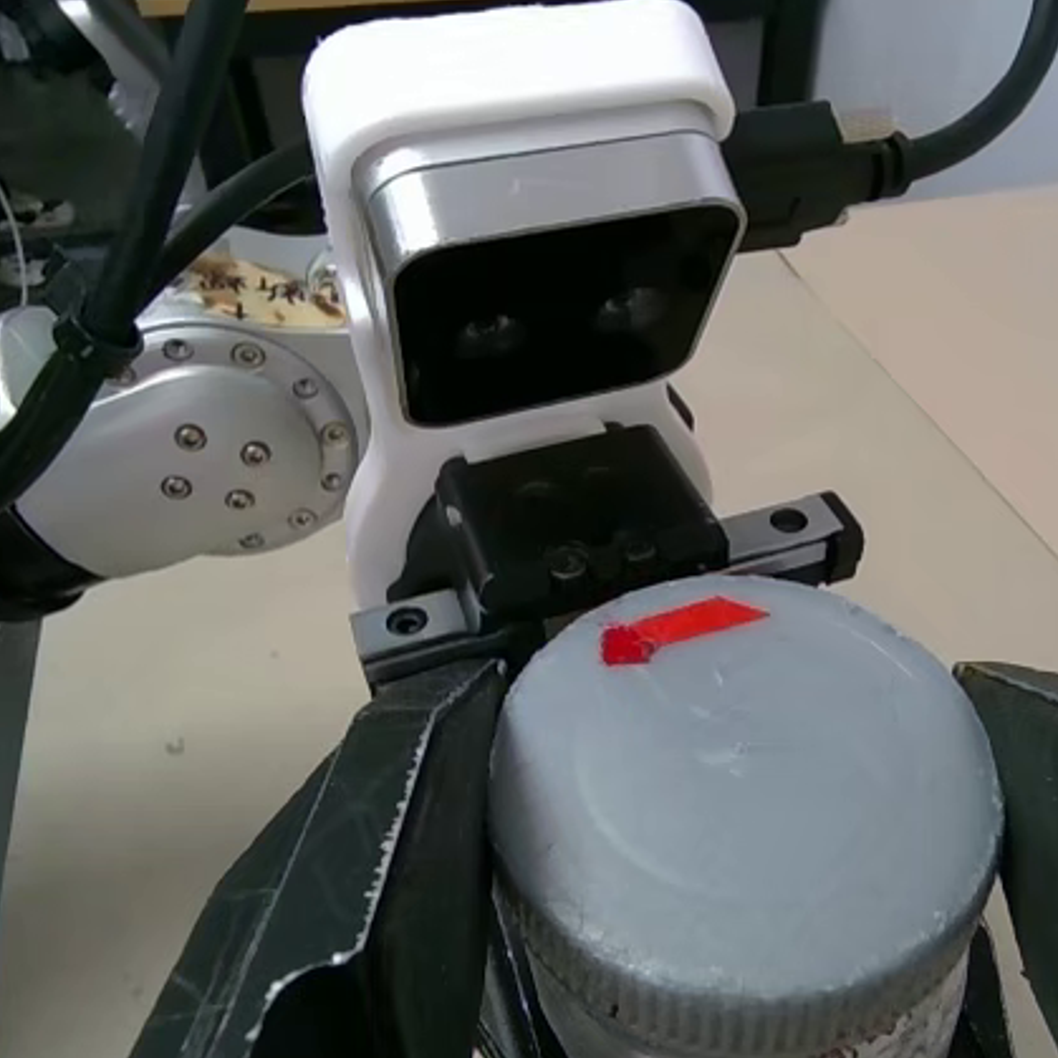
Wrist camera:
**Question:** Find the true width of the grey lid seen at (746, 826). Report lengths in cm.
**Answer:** 4.5

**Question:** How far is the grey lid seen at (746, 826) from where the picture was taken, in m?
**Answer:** 0.085

